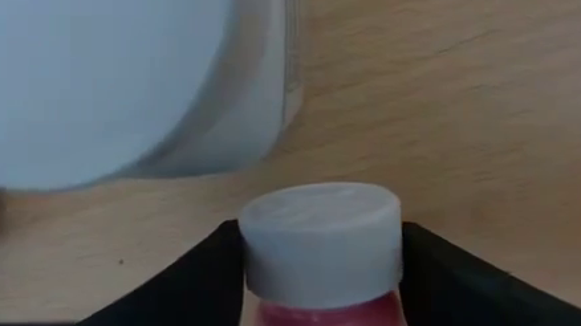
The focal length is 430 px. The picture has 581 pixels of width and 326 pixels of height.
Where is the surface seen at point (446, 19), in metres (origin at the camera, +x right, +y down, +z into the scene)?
(0.038, -0.035, 0.105)

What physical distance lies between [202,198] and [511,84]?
87 millimetres

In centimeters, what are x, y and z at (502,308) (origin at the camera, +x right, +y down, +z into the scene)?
(3.2, 2.2, 6.5)

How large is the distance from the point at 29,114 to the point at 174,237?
9.8cm

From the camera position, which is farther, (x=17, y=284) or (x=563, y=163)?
(x=17, y=284)

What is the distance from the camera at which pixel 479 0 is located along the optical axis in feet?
0.34

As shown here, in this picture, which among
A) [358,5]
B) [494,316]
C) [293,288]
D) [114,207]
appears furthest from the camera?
[114,207]

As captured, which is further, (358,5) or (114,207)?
(114,207)

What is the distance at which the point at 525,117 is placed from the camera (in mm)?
109

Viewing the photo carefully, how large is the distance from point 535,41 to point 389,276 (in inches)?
2.64

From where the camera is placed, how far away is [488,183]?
113mm

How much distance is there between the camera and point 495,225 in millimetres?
116

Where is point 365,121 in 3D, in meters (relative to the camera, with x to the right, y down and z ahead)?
(0.020, -0.011, 0.113)

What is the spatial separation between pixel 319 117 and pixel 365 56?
1.9 cm

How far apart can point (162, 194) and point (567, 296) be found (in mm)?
117

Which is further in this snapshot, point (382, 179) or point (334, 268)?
point (382, 179)

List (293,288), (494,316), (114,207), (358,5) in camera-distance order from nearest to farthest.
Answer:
(494,316), (293,288), (358,5), (114,207)

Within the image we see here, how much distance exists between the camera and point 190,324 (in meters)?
0.06

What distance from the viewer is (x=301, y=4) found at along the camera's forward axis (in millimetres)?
108

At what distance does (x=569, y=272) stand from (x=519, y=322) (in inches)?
2.79

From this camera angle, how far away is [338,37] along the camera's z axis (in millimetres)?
109

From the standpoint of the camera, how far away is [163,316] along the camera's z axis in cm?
6.1

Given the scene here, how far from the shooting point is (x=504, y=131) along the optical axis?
0.361ft
